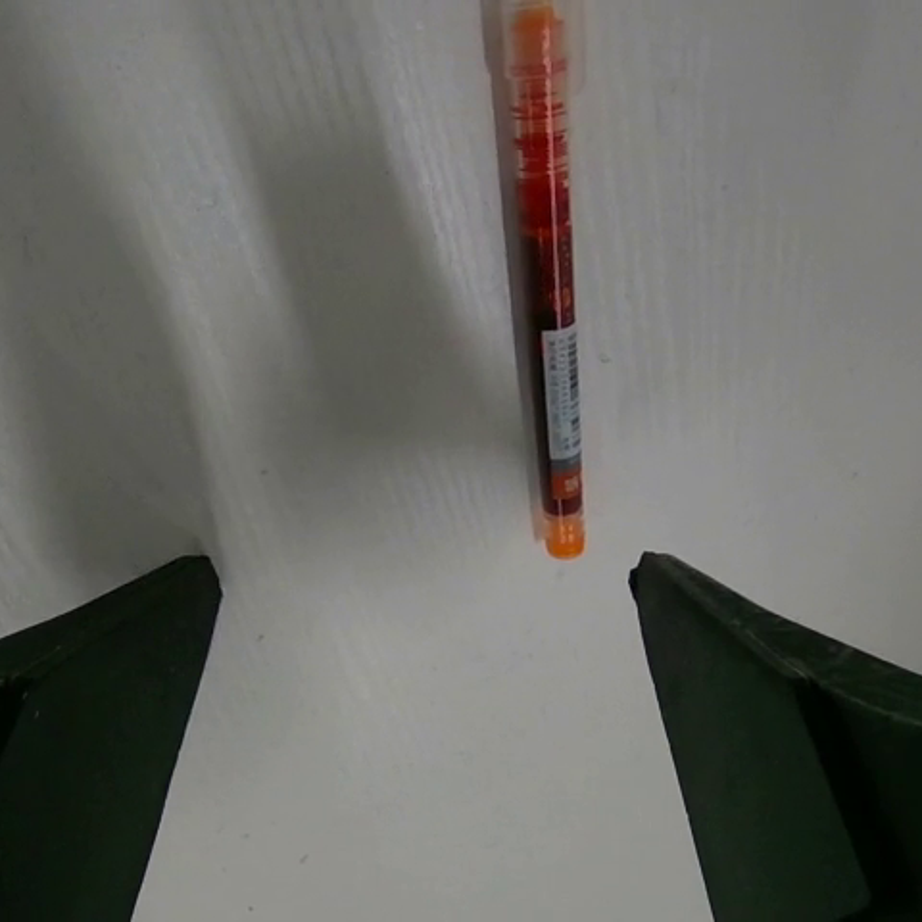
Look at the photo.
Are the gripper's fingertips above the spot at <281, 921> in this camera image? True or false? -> true
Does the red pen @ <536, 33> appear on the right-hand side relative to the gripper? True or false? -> true
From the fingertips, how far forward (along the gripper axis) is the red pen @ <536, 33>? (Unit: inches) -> 2.1 inches
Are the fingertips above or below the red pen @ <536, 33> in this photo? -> below
